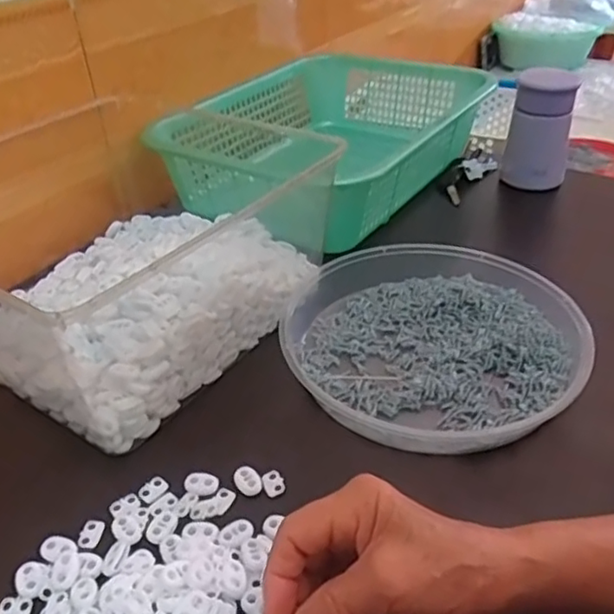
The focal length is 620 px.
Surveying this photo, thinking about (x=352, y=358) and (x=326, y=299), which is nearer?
(x=352, y=358)

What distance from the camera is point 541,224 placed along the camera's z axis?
0.79 metres

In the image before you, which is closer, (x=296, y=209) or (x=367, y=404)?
(x=367, y=404)

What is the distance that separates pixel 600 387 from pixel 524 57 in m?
1.35

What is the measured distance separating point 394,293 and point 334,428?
0.578 feet

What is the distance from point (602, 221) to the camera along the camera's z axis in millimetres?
773

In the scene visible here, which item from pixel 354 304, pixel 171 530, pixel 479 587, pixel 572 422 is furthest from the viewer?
pixel 354 304

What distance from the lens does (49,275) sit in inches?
24.54

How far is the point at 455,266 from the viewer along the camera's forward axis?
587 mm

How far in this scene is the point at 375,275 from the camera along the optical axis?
0.60 meters

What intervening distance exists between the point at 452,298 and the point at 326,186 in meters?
0.15

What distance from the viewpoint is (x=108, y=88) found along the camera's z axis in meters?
0.72

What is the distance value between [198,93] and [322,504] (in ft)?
2.46

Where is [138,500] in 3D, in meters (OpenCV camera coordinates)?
(-0.111, 0.128, 0.411)

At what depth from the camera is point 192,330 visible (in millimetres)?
447

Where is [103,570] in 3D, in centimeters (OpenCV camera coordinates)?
(-12.0, 15.5, 36.6)

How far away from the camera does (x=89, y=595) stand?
0.35 metres

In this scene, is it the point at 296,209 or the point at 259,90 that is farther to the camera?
the point at 259,90

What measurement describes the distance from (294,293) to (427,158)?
33.6cm

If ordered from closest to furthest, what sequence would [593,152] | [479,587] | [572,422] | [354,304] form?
1. [479,587]
2. [572,422]
3. [354,304]
4. [593,152]

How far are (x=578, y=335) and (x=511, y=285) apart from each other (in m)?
0.09

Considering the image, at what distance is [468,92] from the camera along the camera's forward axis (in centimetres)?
81.3

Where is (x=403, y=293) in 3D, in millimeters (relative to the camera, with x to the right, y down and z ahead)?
(90, -13, 580)
